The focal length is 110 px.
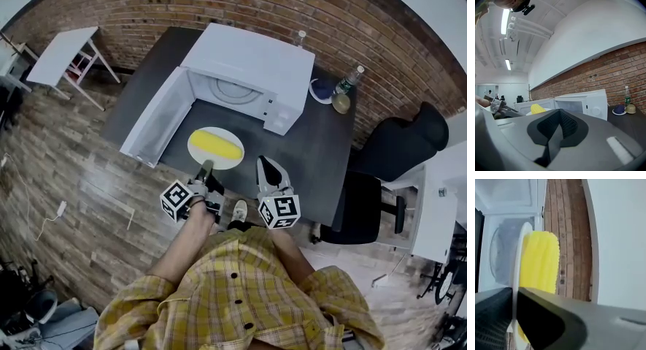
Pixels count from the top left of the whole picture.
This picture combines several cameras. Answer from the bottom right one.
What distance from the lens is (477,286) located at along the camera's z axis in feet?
1.16

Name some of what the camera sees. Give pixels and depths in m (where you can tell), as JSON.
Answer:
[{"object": "corn", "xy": [540, 262], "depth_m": 0.138}, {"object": "plate", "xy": [517, 265]}]

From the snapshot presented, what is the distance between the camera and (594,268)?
0.87m

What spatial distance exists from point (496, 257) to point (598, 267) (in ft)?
2.20

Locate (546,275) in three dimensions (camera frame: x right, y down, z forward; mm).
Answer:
(-16, 14, 144)

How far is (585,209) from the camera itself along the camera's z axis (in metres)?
0.92

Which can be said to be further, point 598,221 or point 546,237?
point 598,221

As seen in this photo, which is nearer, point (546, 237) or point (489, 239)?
point (546, 237)

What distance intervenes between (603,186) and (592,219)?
320mm

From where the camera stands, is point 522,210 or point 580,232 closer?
point 522,210

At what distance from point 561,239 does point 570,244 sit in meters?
0.08

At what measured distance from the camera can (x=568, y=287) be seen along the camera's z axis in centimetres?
90.3

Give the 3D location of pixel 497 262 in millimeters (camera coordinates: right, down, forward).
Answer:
(-239, 2, 382)

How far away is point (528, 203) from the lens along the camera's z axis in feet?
0.99

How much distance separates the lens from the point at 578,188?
906mm

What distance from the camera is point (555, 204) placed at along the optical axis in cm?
86.2

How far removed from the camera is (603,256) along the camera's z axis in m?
0.82

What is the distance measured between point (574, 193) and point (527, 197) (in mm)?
788
